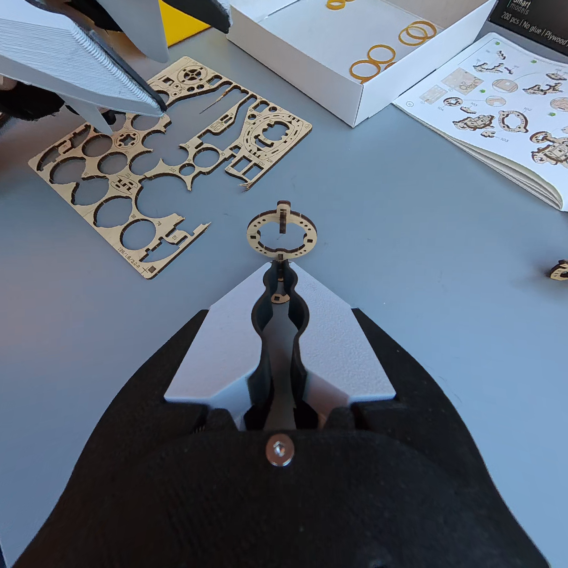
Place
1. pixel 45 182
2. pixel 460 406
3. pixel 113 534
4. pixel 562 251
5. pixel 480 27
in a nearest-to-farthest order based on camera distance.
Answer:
pixel 113 534
pixel 460 406
pixel 562 251
pixel 45 182
pixel 480 27

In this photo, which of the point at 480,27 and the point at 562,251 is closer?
the point at 562,251

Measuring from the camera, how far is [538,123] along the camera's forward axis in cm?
18.5

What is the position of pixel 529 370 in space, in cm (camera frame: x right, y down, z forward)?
(13.9, 4.9, 13.5)

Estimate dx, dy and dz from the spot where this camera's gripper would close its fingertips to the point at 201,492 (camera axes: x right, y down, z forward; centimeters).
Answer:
(-1.4, 5.2, -10.9)

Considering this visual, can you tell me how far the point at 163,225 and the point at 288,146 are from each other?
0.12m

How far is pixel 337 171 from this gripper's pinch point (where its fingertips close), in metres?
0.10

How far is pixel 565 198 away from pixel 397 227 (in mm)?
115

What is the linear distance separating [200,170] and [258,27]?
142 millimetres

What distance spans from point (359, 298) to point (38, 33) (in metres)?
0.17

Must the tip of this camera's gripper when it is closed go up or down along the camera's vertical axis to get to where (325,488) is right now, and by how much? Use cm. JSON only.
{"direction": "down", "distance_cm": 5.2}

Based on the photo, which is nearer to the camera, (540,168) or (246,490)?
(246,490)

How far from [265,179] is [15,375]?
20.9 cm

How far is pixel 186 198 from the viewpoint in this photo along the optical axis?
0.607ft

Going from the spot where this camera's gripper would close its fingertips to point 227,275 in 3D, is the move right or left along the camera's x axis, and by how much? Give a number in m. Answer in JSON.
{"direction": "left", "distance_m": 0.037}

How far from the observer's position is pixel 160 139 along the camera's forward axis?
207 millimetres

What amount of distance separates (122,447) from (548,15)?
0.43 meters

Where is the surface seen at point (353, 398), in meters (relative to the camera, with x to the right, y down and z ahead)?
(0.019, 0.031, 0.064)

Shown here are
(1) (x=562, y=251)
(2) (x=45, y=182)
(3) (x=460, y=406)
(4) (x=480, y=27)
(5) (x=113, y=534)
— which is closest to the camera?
(5) (x=113, y=534)

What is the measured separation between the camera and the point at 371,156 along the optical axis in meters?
0.19

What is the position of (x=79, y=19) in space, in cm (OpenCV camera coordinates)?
(-5.8, -7.5, 6.7)

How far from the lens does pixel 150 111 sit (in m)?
0.08

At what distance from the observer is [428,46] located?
18.9cm

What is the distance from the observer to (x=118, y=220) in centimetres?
18.1

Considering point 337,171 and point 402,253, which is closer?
point 402,253

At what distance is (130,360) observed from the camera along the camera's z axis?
14.6cm

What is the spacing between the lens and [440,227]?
0.552 ft
